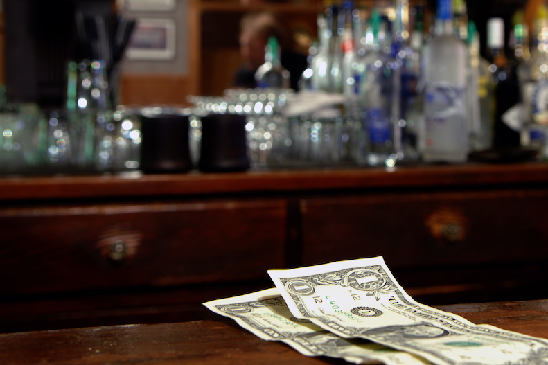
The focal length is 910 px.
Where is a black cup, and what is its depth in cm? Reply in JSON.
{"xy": [165, 143], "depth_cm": 134.7}
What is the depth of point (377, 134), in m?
1.494
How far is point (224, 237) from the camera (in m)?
1.331
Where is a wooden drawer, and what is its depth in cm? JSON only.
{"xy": [445, 226], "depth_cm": 141.3}
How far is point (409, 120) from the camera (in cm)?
159.2
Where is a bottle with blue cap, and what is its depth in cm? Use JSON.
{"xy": [446, 88], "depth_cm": 149.2}
